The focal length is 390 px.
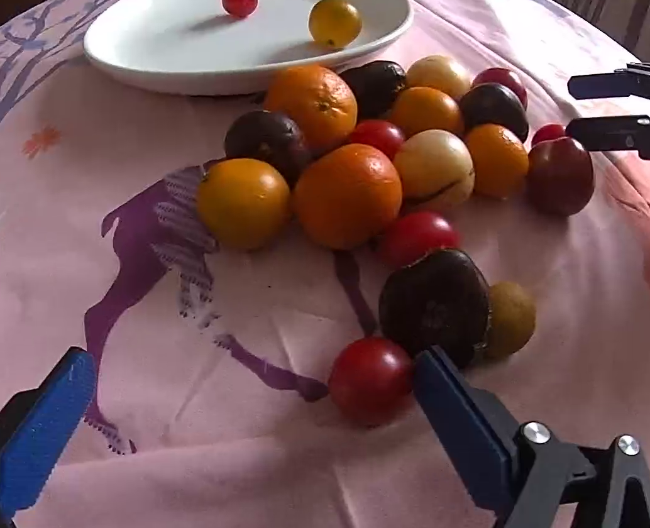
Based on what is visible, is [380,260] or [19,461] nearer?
[19,461]

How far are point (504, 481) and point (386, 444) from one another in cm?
6.5

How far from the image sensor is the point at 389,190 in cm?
14.7

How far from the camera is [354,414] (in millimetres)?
118

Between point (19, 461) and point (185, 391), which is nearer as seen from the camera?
point (19, 461)

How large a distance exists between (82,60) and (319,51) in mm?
209

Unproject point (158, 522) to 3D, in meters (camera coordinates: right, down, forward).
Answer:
(-0.054, 0.093, 0.105)

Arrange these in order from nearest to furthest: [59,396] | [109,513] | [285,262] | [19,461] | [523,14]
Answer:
[19,461] → [59,396] → [109,513] → [285,262] → [523,14]

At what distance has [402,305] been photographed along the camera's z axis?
0.423ft

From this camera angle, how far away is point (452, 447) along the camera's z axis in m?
0.09

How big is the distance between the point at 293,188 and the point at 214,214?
37 millimetres

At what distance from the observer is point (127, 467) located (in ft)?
0.38

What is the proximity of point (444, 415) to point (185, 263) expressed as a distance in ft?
0.40

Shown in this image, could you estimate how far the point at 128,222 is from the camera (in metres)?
0.17

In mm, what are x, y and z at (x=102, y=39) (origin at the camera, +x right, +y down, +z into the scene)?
(-164, -174, 224)

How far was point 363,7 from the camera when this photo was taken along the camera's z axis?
0.28 meters

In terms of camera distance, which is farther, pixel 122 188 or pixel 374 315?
pixel 122 188

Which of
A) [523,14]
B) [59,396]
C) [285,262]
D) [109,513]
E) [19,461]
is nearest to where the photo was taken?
[19,461]

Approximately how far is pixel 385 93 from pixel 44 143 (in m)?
0.22

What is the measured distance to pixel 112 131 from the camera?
20.5 cm

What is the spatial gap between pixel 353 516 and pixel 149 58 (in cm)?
30.7

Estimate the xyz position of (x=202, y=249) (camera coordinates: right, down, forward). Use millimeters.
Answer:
(-54, -6, 166)

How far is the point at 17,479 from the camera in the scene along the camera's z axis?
0.170 feet
